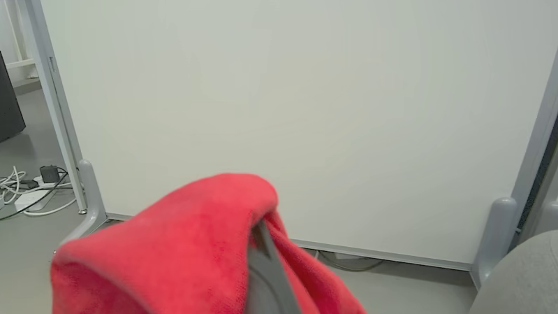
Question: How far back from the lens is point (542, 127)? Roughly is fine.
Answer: 62 centimetres.

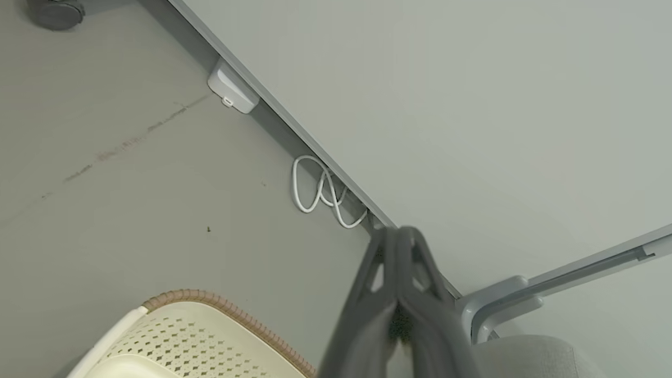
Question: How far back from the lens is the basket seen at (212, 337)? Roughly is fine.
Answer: 45 centimetres.

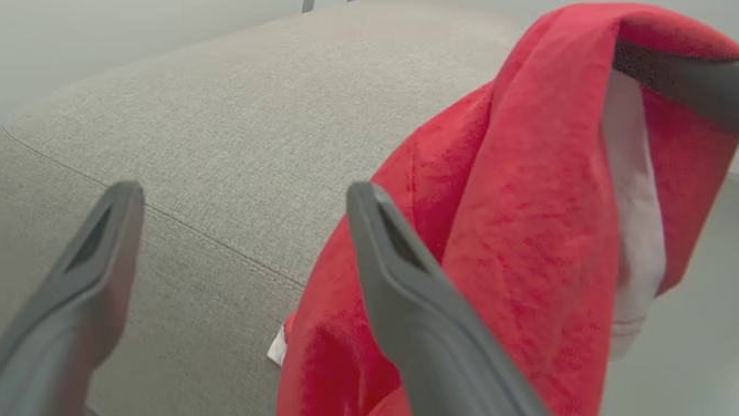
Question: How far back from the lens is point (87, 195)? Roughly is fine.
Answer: 40 centimetres.

